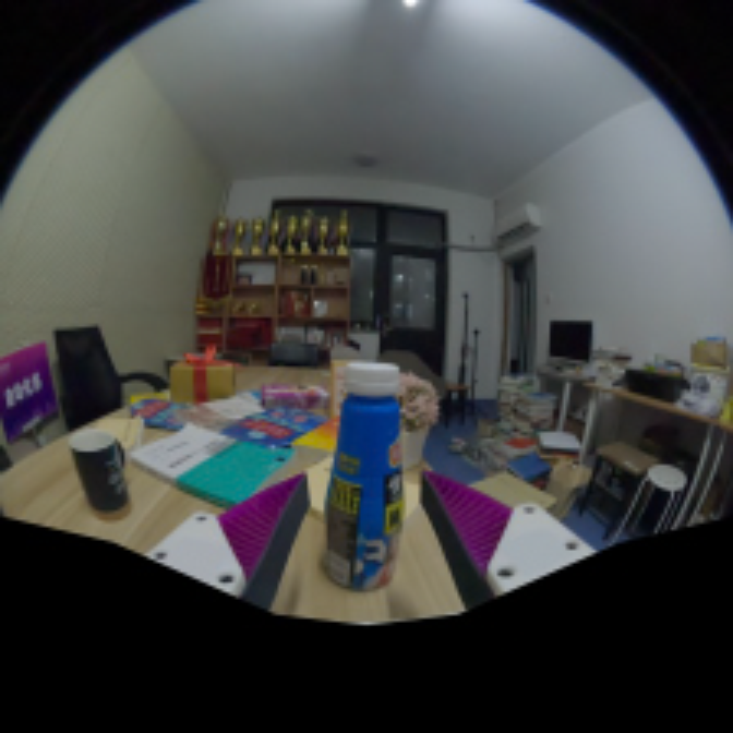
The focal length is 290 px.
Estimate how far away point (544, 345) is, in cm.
264.4
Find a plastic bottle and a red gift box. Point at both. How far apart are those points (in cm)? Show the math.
Plastic bottle: at (368, 485), depth ≈ 18.6 cm
Red gift box: at (204, 377), depth ≈ 71.4 cm
Gap across the image ≈ 46.5 cm
Depth gap = 71.4 - 18.6 = 52.8 cm
Straight-line distance = √(gap across the image² + depth gap²) = √(46.5² + 52.8²) = 70.4 cm
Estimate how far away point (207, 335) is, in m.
2.982
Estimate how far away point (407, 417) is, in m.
0.448
